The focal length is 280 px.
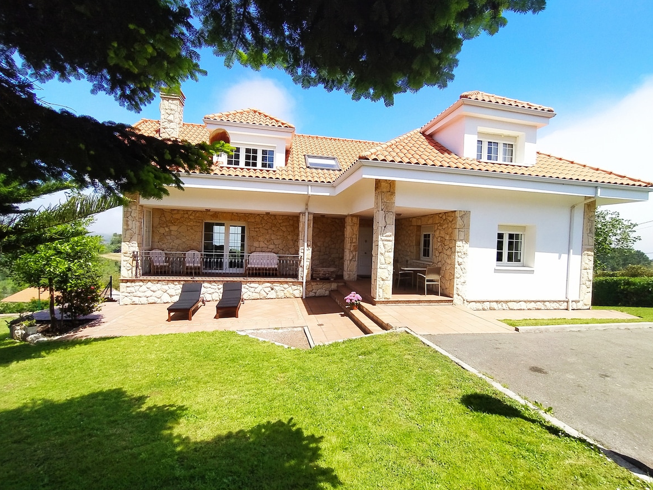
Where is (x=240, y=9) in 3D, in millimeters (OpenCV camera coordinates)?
(-823, -2239, 2704)

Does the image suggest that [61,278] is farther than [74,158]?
Yes

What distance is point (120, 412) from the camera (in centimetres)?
418

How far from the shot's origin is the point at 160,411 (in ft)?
13.8

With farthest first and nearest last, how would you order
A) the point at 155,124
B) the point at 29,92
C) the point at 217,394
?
the point at 155,124
the point at 217,394
the point at 29,92

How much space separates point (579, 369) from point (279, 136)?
1304 cm

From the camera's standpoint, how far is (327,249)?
51.6ft

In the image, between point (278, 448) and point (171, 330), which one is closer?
point (278, 448)

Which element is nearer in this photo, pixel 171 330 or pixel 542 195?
pixel 171 330

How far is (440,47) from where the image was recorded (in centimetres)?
260

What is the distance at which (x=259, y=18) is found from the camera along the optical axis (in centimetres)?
271

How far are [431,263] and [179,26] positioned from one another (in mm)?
11261

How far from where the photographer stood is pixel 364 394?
4.45 m

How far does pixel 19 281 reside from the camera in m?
8.30

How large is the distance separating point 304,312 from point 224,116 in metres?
9.77

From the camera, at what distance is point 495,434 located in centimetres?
329

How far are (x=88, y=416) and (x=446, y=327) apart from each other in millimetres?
7277

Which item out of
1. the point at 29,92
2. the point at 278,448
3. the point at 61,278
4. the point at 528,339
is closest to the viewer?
the point at 29,92

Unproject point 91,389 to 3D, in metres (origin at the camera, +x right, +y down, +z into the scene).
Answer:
(-4.12, 2.54, 4.96)

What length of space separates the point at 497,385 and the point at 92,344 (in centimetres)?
933

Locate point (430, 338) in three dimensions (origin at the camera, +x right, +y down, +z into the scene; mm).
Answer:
(2395, 2145, 6481)

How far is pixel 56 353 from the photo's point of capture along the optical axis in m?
6.92

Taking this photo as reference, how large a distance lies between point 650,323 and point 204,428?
12.3m
